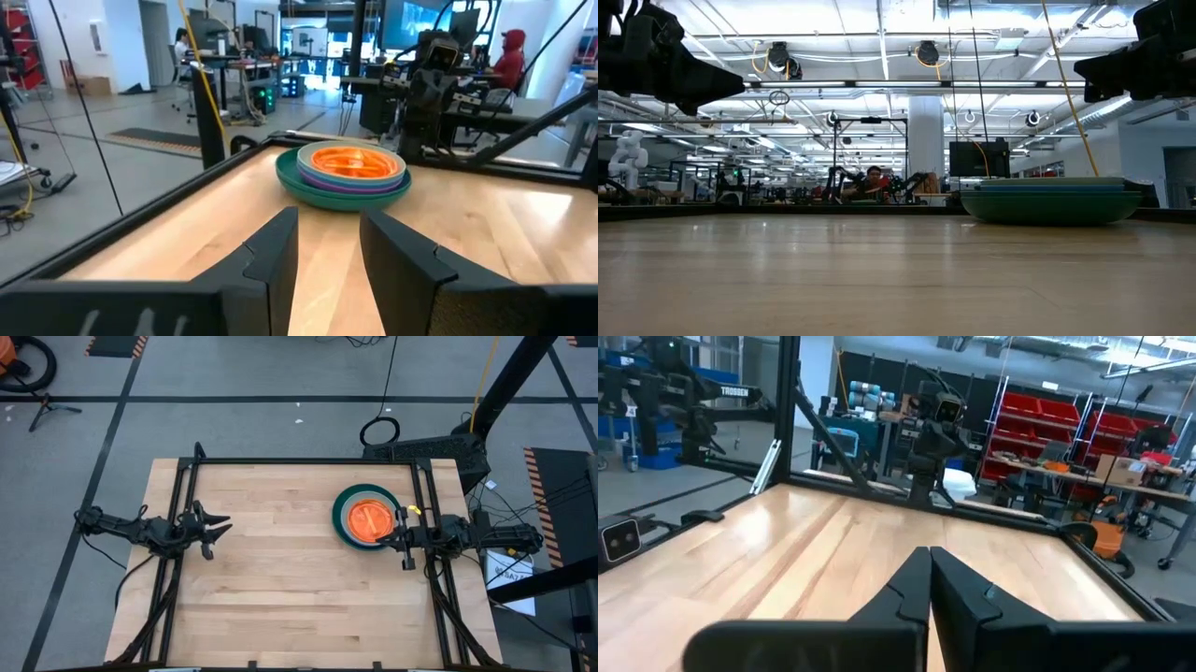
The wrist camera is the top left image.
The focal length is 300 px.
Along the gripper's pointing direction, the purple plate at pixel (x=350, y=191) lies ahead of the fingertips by 35.0 centimeters.
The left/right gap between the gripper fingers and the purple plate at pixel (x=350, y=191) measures 6.6 centimeters to the right.
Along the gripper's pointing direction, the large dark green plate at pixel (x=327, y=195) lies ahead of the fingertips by 34.2 centimeters.
